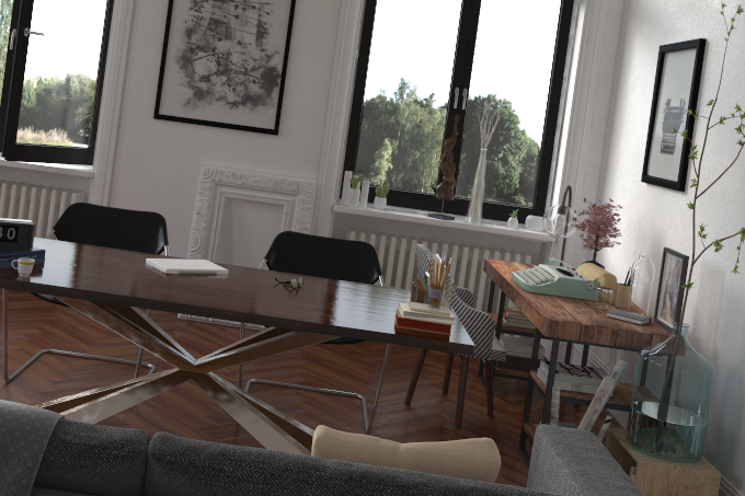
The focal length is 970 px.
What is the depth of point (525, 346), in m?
6.02
